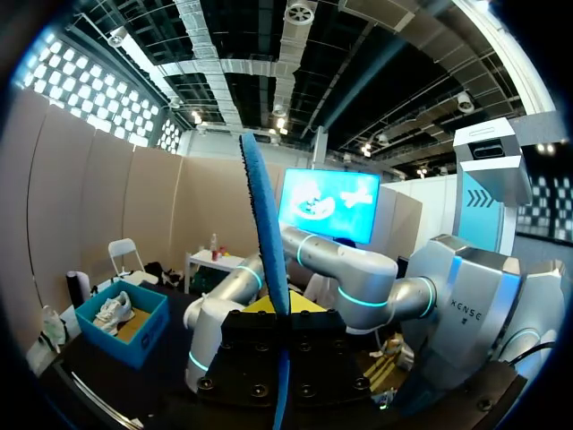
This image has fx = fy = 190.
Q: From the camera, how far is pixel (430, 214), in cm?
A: 236.3
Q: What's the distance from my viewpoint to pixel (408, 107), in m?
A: 3.645
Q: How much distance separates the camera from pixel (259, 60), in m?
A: 2.855
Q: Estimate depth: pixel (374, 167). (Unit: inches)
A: 292.4
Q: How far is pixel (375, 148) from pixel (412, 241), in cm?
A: 526.4
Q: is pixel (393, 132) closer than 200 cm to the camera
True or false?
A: False.
